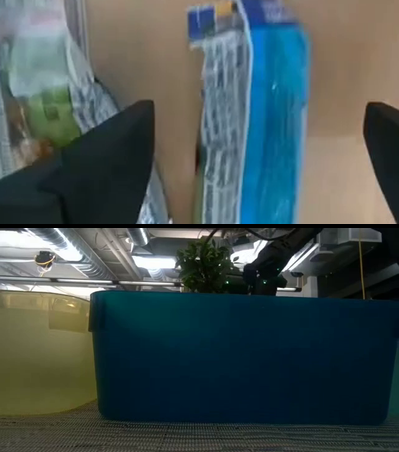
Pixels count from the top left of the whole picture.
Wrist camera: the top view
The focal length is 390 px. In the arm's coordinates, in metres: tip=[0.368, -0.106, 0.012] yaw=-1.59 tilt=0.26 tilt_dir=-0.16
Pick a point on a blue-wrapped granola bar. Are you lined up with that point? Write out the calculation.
Blue-wrapped granola bar: at (253, 126)
Spot straight below the gripper: (258, 128)
Gap right in the image ≈ -0.002 m
Gap up in the image ≈ 0.002 m
Image right, in the arm's axes = (cos(yaw), sin(yaw)) = (cos(-1.59), sin(-1.59)) = (-0.019, -1.000)
Image up, in the arm's axes = (-sin(yaw), cos(yaw)) = (1.000, -0.019)
Move = gap right × image right + gap up × image up = -0.002 × (-0.019, -1.000) + 0.002 × (1.000, -0.019) = (0.002, 0.002) m
New position = tip + move = (0.368, -0.106) + (0.002, 0.002) = (0.370, -0.104) m
Length of the move = √(0.002² + 0.002²) = 0.003 m
Lined up (within 0.02 m)? 0.003 < 0.02, so yes
